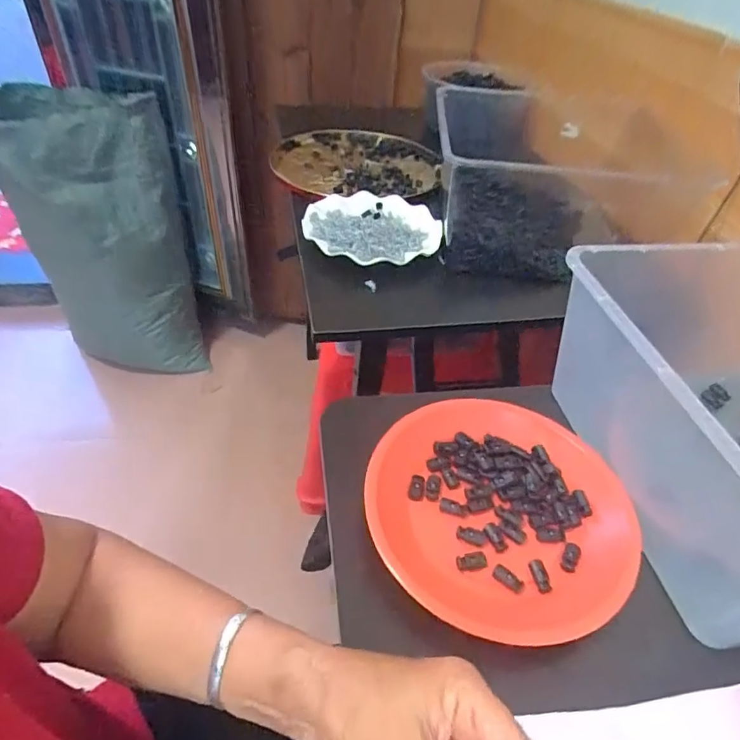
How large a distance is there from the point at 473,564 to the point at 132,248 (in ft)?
4.320

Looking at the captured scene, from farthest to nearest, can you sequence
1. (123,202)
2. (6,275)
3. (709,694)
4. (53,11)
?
(6,275), (123,202), (53,11), (709,694)

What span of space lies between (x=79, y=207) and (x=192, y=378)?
0.563 m

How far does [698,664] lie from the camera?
331mm

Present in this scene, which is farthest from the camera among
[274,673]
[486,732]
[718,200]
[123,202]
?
[123,202]

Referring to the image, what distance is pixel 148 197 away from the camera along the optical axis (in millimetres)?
1287

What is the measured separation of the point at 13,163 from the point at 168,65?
0.381m

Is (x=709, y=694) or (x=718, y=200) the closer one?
(x=709, y=694)

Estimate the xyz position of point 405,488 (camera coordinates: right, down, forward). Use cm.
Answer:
(2.8, 9.5, 39.1)

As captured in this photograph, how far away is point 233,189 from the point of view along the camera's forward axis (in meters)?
1.338

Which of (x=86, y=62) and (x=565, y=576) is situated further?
(x=86, y=62)

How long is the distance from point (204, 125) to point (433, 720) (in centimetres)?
131.3

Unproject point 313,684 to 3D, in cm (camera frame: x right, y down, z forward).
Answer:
(-2.9, 16.0, 24.9)

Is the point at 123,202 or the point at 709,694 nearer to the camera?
the point at 709,694

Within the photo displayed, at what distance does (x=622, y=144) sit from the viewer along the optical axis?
2.455 ft

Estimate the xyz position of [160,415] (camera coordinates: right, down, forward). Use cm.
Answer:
(-69.4, 15.0, 162.4)

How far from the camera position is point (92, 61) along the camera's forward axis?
1131 millimetres

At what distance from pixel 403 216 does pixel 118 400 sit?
1.274m

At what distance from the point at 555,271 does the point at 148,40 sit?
1004 mm

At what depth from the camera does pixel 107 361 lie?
150.6 cm

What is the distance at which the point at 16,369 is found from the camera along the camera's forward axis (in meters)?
1.625

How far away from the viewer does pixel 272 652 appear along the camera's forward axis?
27.2 cm

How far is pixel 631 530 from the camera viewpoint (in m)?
0.345
